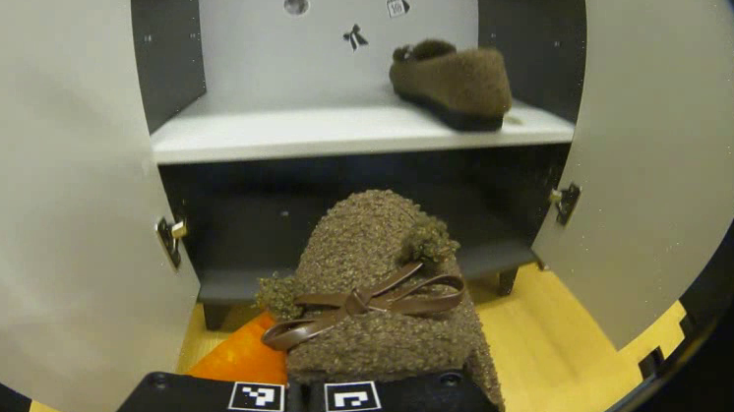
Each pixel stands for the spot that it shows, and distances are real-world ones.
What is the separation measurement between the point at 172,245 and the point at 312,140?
0.17 meters

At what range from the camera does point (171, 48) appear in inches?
10.49

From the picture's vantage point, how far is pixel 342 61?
18.34 inches

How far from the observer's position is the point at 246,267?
0.34 metres

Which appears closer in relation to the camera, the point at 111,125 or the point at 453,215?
the point at 111,125

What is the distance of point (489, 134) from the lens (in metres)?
0.28

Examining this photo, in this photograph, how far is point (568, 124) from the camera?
1.075ft

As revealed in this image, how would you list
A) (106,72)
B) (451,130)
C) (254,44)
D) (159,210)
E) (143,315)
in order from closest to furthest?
(106,72) < (143,315) < (159,210) < (451,130) < (254,44)

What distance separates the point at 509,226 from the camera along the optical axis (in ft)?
1.49

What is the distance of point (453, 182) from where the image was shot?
0.55m

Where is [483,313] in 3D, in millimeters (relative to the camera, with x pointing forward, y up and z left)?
(433, -187, -182)

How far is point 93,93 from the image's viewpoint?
122 millimetres

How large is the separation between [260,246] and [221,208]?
11.0 centimetres

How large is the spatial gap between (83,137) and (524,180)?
50.0 centimetres

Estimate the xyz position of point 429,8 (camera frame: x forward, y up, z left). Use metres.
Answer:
(0.438, 0.376, -0.128)

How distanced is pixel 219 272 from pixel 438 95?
1.040 feet

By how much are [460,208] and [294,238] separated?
0.840ft

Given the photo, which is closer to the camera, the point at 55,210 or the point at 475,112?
the point at 55,210

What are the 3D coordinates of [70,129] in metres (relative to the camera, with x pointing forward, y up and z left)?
(0.105, 0.040, 0.153)

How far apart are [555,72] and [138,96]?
1.536ft

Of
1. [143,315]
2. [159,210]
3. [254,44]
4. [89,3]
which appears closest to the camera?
[89,3]

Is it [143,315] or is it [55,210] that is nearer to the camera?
[55,210]

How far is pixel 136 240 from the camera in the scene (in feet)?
0.60
